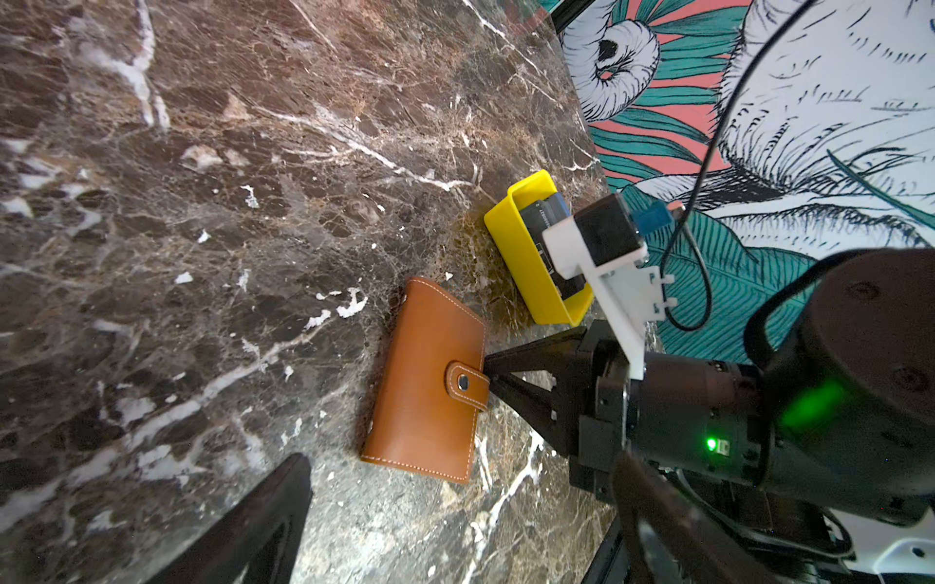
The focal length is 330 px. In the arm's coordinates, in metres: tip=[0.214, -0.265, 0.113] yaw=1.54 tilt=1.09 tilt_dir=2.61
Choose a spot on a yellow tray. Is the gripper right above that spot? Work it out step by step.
Yellow tray: pixel (553, 311)
Where the gripper would land: (312, 459)
Offset right in the picture ≈ 0.183 m
Offset up in the picture ≈ 0.107 m
Picture right, in the arm's axes = (cos(yaw), sin(yaw)) = (cos(1.54), sin(1.54)) = (0.031, 1.000)
Picture up, in the arm's axes = (-sin(yaw), cos(yaw)) = (-1.000, 0.031)
Move = offset right · picture right + offset up · picture up = 0.183 · (0.031, 1.000) + 0.107 · (-1.000, 0.031) = (-0.101, 0.186) m
Target = tip + move = (0.214, -0.265) + (-0.101, 0.186) = (0.113, -0.079) m
Length of the move = √((-0.101)² + 0.186²) = 0.212 m
Lined up (within 0.02 m)? 0.212 ≥ 0.02, so no
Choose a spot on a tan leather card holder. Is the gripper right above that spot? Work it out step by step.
Tan leather card holder: pixel (433, 386)
Where the gripper would land: (312, 459)
Offset right in the picture ≈ 0.060 m
Offset up in the picture ≈ 0.036 m
Picture right, in the arm's axes = (cos(yaw), sin(yaw)) = (cos(1.54), sin(1.54)) = (0.031, 1.000)
Picture up, in the arm's axes = (-sin(yaw), cos(yaw)) = (-1.000, 0.031)
Move = offset right · picture right + offset up · picture up = 0.060 · (0.031, 1.000) + 0.036 · (-1.000, 0.031) = (-0.034, 0.061) m
Target = tip + move = (0.214, -0.265) + (-0.034, 0.061) = (0.180, -0.204) m
Length of the move = √((-0.034)² + 0.061²) = 0.070 m
Lined up (within 0.02 m)? 0.070 ≥ 0.02, so no
